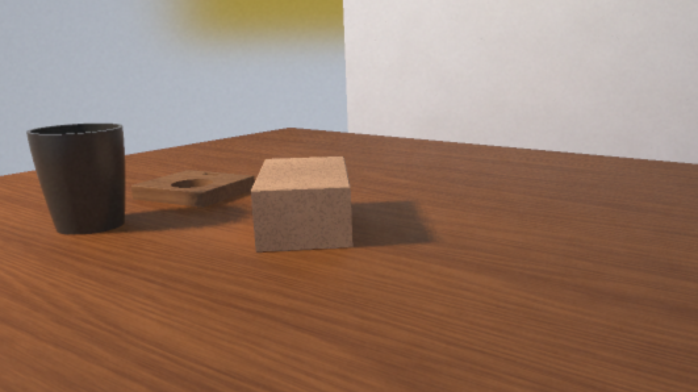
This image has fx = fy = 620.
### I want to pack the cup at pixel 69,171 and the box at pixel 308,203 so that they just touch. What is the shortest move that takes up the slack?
roughly 0.095 metres

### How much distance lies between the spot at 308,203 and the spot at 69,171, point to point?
roughly 0.165 metres

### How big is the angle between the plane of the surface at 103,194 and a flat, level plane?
roughly 83 deg

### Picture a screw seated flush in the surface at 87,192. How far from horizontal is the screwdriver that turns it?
roughly 7 deg

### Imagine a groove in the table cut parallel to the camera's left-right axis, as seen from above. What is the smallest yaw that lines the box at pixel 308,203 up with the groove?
roughly 87 deg

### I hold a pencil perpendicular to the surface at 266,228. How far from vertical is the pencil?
roughly 90 deg

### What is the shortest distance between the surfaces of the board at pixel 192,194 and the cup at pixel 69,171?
roughly 0.045 metres

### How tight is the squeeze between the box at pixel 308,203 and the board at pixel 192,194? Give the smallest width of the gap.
roughly 0.053 metres

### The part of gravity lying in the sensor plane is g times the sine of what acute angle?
roughly 76 deg

